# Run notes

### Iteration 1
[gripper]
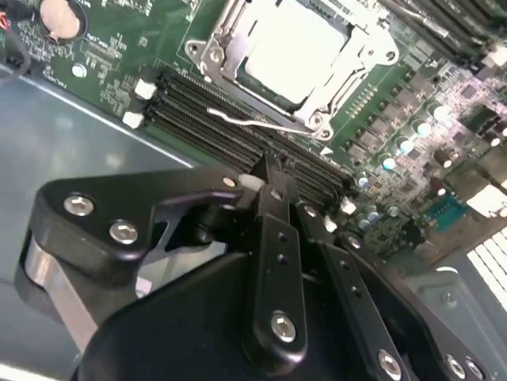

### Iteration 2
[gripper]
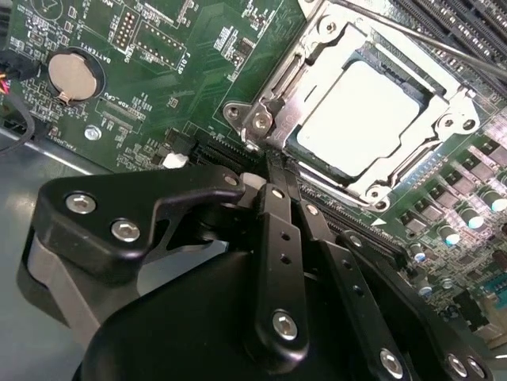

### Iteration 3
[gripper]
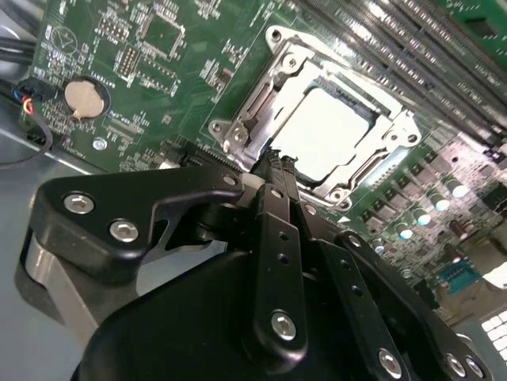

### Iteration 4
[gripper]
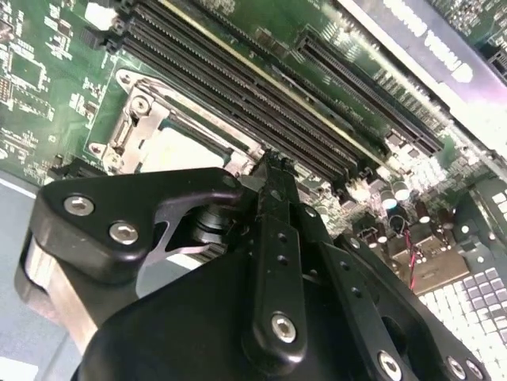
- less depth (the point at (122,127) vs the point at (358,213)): the point at (122,127)
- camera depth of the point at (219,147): 0.176 metres
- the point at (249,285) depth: 0.074 metres
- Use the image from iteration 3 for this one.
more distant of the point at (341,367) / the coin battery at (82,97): the coin battery at (82,97)
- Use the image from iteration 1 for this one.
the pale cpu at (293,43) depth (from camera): 0.164 metres
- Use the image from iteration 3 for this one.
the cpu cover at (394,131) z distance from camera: 0.168 metres
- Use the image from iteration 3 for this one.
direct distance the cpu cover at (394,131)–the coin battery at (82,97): 0.165 metres
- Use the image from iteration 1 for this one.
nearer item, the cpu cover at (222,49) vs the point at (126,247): the point at (126,247)
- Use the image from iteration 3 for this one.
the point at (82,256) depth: 0.065 metres
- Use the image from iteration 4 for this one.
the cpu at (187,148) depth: 0.174 metres
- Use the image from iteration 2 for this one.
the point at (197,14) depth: 0.123 metres
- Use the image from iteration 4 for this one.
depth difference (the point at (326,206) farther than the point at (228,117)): 0.036 metres
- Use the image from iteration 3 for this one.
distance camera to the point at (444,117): 0.167 metres
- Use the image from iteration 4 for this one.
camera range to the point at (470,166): 0.172 metres
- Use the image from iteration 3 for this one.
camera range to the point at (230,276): 0.078 metres
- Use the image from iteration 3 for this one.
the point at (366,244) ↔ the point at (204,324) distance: 0.078 metres
